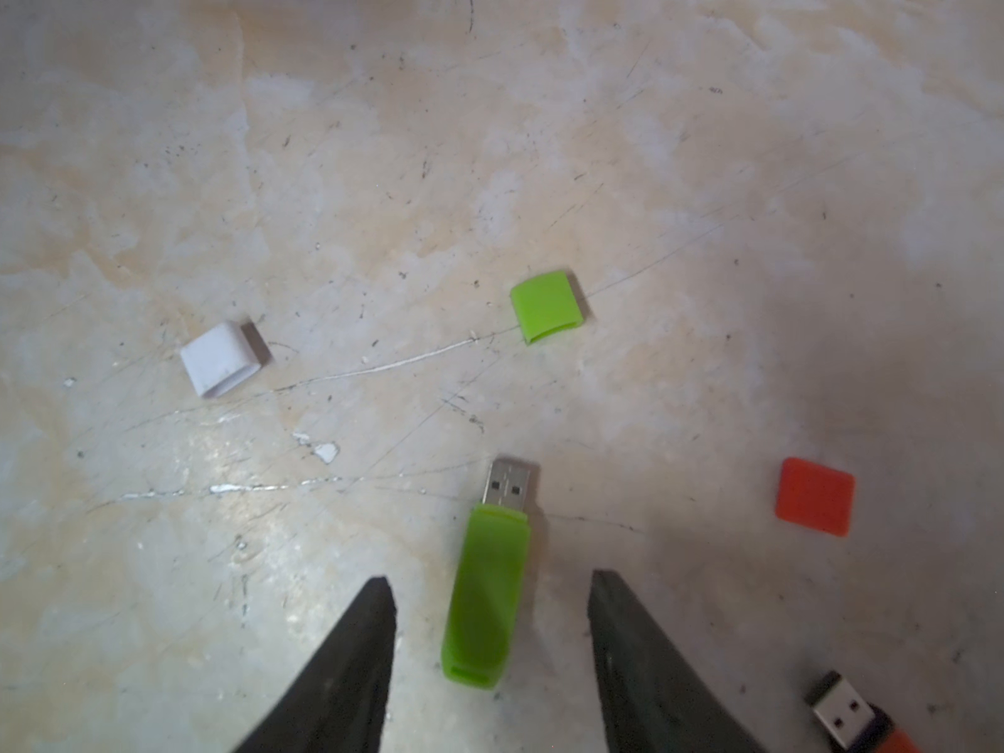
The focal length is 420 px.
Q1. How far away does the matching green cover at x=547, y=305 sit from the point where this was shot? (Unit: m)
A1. Approx. 0.13 m

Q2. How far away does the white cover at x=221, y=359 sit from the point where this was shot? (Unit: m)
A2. Approx. 0.13 m

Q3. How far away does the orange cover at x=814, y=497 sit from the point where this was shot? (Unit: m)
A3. Approx. 0.12 m

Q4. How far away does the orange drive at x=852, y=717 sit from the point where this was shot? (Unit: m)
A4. Approx. 0.11 m

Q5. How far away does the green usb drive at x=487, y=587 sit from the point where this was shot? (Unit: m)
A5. Approx. 0.12 m

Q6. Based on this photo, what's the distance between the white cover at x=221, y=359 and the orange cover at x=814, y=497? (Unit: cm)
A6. Approx. 18 cm

